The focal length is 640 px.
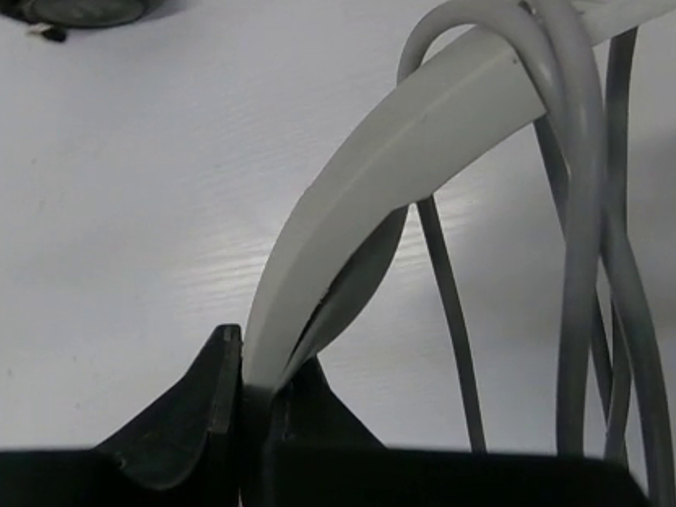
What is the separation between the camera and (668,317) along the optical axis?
300 mm

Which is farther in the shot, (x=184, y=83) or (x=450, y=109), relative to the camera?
(x=184, y=83)

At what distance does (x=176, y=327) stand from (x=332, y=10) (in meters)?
0.193

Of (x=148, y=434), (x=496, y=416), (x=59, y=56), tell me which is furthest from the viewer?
(x=59, y=56)

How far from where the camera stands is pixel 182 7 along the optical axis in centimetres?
35.8

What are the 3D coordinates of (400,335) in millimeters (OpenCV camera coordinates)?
(32, 42, 330)

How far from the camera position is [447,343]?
0.324 metres

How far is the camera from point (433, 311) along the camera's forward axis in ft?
1.068

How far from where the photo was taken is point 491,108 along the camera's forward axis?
3.33 inches

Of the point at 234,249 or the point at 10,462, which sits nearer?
the point at 10,462

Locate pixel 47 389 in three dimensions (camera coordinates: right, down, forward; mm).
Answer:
(-181, 85, 383)

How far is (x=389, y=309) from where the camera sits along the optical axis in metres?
0.331

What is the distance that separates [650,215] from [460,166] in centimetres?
24.9

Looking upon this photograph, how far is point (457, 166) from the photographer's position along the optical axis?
0.087 m

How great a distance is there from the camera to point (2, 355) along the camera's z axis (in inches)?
15.39

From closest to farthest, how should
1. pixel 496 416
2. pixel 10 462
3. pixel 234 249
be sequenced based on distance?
pixel 10 462 → pixel 496 416 → pixel 234 249

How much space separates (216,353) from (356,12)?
259mm

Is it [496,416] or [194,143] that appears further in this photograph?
[194,143]

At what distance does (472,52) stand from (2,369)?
1.297 feet

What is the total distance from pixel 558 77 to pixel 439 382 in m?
0.260

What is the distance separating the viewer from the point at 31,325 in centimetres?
38.5

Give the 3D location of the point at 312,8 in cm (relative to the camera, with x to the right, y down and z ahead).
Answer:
(-1.4, -12.9, 34.0)

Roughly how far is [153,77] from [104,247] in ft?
0.340
